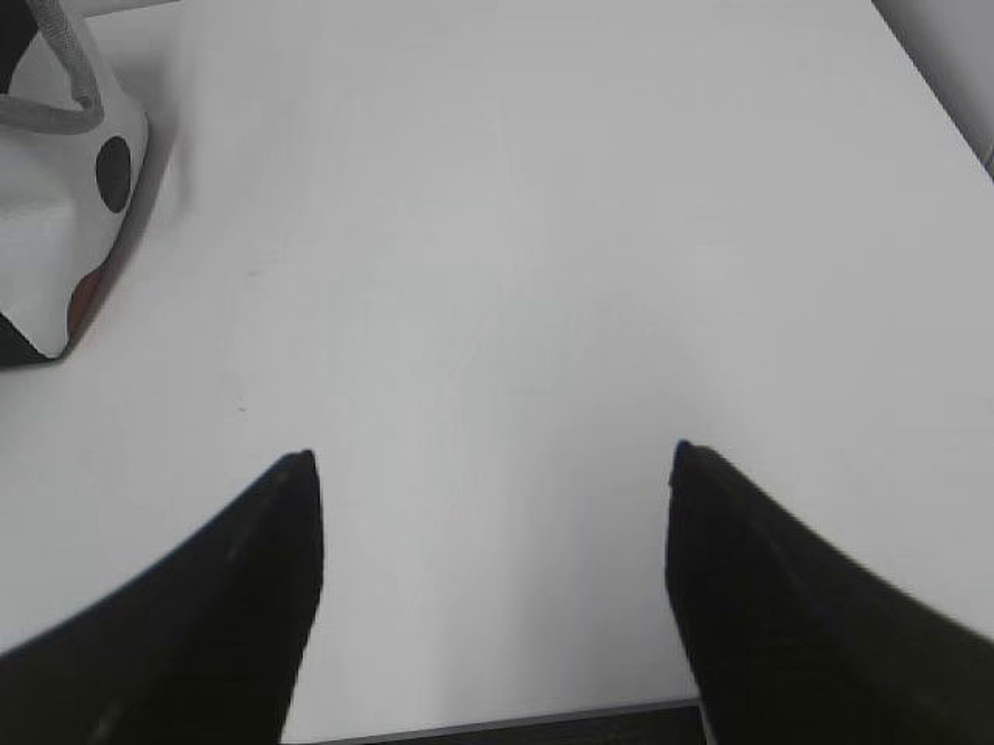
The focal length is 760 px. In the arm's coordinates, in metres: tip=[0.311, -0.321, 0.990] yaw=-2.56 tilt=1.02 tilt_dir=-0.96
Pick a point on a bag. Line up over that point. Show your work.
Bag: at (73, 135)
Where the gripper would land: (510, 716)
Error right in the picture ≈ -0.236 m
Error up in the picture ≈ 0.296 m
Picture right, in the arm's axes = (cos(yaw), sin(yaw)) = (cos(-2.56), sin(-2.56)) = (-0.836, -0.549)
Picture up, in the arm's axes = (-sin(yaw), cos(yaw)) = (0.549, -0.836)
Move = error right · picture right + error up · picture up = -0.236 · (-0.836, -0.549) + 0.296 · (0.549, -0.836) = (0.360, -0.118) m
New position = tip + move = (0.311, -0.321) + (0.360, -0.118) = (0.671, -0.439) m
Length of the move = √(0.360² + (-0.118)²) = 0.379 m
Lined up before moving (within 0.02 m)? 0.379 ≥ 0.02, so no
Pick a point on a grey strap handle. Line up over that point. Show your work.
Grey strap handle: at (22, 115)
Where the gripper would land: (510, 716)
Error right in the picture ≈ -0.234 m
Error up in the picture ≈ 0.266 m
Picture right, in the arm's axes = (cos(yaw), sin(yaw)) = (cos(-2.56), sin(-2.56)) = (-0.836, -0.549)
Picture up, in the arm's axes = (-sin(yaw), cos(yaw)) = (0.549, -0.836)
Move = error right · picture right + error up · picture up = -0.234 · (-0.836, -0.549) + 0.266 · (0.549, -0.836) = (0.342, -0.094) m
New position = tip + move = (0.311, -0.321) + (0.342, -0.094) = (0.653, -0.415) m
Length of the move = √(0.342² + (-0.094)²) = 0.355 m
Lined up before moving (within 0.02 m)? 0.355 ≥ 0.02, so no
